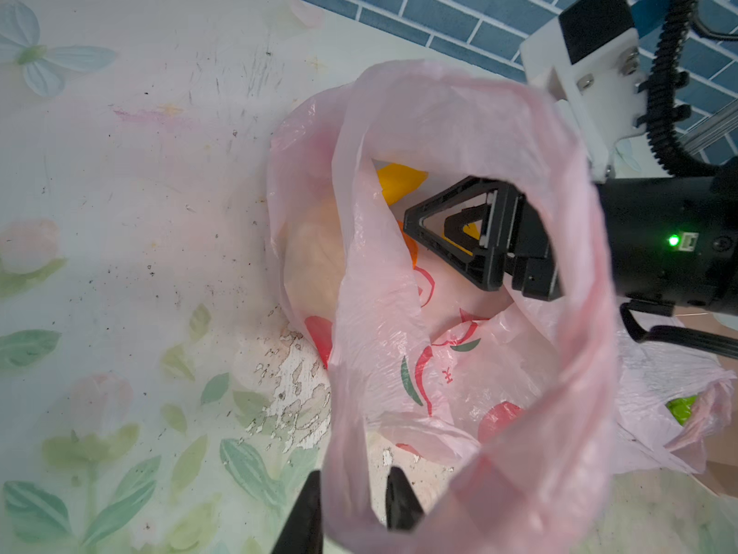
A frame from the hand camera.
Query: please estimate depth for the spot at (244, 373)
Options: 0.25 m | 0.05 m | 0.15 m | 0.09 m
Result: 0.25 m
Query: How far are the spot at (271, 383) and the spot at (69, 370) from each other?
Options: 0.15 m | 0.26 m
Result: 0.15 m
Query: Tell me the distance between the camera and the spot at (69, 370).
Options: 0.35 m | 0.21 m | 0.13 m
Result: 0.21 m
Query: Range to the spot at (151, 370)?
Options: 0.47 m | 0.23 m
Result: 0.23 m
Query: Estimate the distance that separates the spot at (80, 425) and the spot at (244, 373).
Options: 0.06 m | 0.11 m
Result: 0.11 m
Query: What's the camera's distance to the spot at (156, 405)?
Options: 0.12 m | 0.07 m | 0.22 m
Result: 0.22 m
